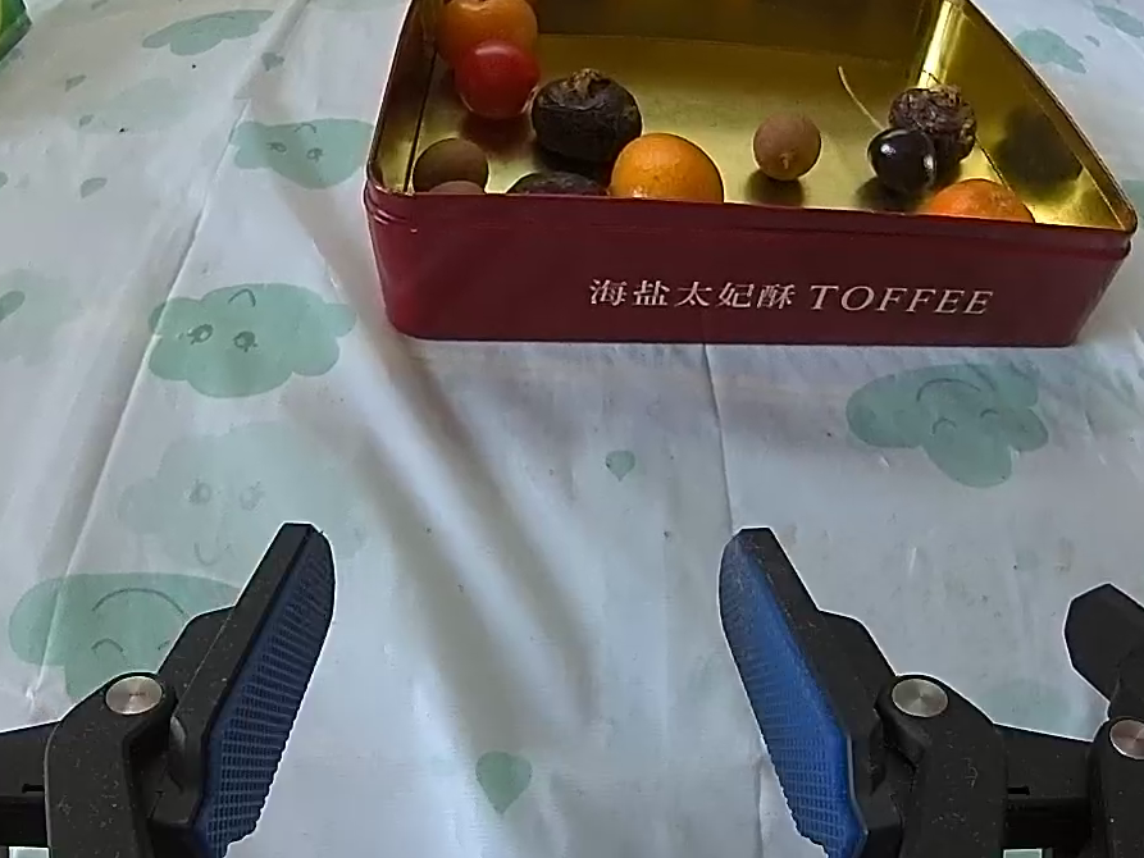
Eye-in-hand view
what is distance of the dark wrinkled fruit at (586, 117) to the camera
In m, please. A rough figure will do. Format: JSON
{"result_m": 0.26}

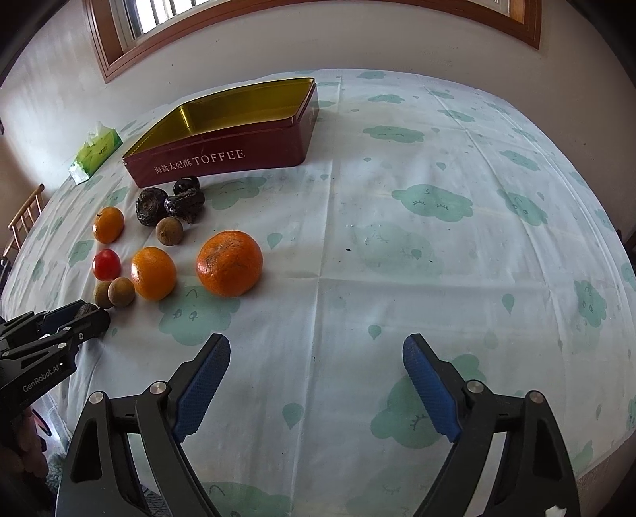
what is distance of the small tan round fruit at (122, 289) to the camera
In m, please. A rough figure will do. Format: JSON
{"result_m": 0.14}

